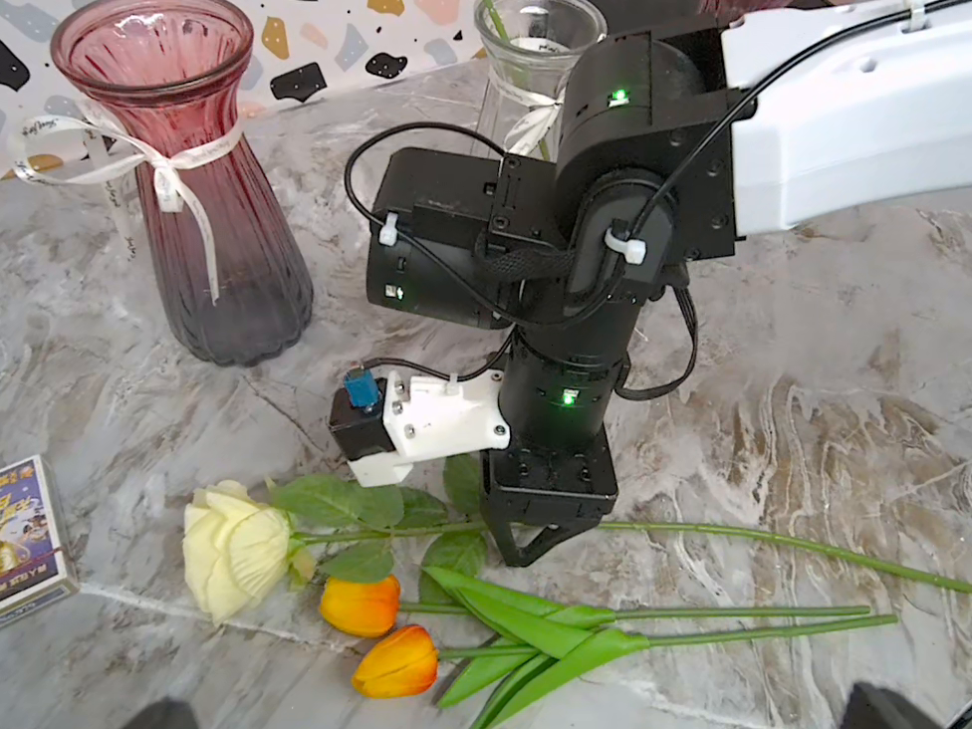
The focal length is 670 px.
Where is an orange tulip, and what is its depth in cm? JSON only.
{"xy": [397, 670], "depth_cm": 35.3}
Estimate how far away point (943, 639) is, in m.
0.41
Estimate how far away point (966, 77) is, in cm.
19.6
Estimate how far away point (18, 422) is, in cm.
45.1
